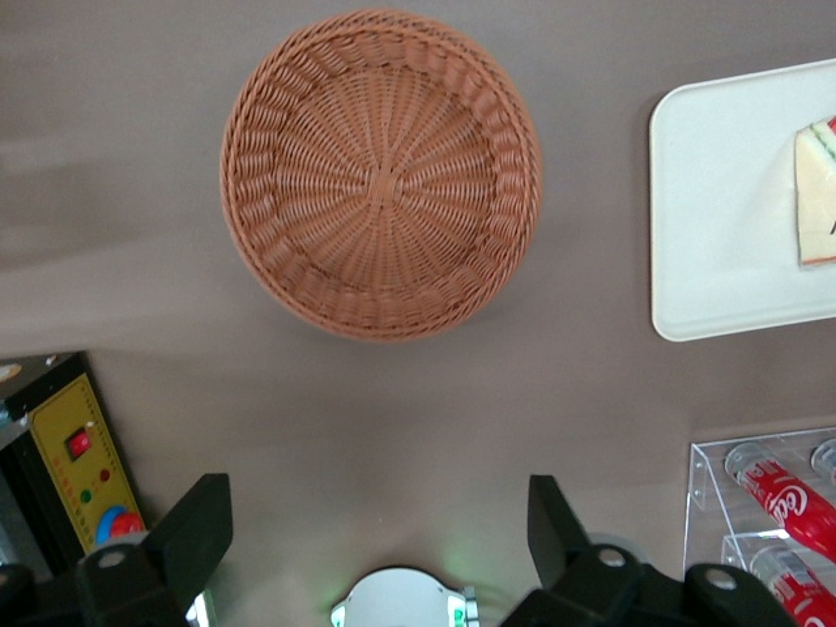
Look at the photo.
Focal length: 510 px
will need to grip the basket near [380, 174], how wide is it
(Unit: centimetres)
28.9 cm
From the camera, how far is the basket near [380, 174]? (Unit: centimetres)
50.1 cm
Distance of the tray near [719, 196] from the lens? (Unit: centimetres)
52.1 cm
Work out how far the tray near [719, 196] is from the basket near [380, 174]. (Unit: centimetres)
34.9 cm
